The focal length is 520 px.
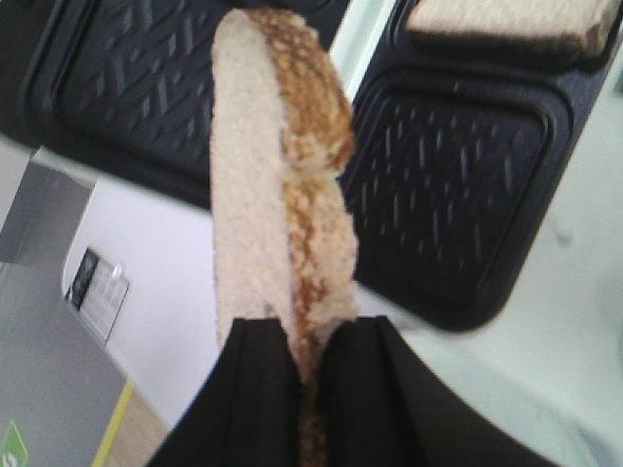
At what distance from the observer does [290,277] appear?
4.11 inches

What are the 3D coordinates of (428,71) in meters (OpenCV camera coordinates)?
(0.066, -0.092, 0.293)

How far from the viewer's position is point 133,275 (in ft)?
1.823

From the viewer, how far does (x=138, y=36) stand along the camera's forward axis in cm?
26.4

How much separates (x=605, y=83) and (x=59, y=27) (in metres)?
0.251

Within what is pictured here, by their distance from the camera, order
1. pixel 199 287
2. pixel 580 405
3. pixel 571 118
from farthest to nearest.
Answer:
pixel 199 287
pixel 571 118
pixel 580 405

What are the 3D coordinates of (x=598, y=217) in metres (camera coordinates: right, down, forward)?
(0.118, -0.007, 0.218)

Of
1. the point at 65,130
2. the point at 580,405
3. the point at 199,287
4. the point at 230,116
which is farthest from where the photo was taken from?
the point at 199,287

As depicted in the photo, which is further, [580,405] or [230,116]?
[580,405]

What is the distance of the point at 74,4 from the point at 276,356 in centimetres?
22.6

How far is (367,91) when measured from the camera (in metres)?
0.319

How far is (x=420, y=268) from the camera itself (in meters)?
0.267

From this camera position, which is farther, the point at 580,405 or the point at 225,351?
the point at 580,405

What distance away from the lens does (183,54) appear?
0.277m

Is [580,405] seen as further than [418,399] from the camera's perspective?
Yes

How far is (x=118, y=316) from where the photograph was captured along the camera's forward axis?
55.6 centimetres

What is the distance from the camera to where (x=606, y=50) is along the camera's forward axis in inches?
9.15

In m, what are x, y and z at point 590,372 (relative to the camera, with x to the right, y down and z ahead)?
(0.108, 0.054, 0.207)

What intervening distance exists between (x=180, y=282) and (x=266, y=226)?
1.326 feet

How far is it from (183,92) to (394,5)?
0.143m

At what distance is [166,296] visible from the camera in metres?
0.508

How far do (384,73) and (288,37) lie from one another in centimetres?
22.3

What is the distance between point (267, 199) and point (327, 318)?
0.093 ft
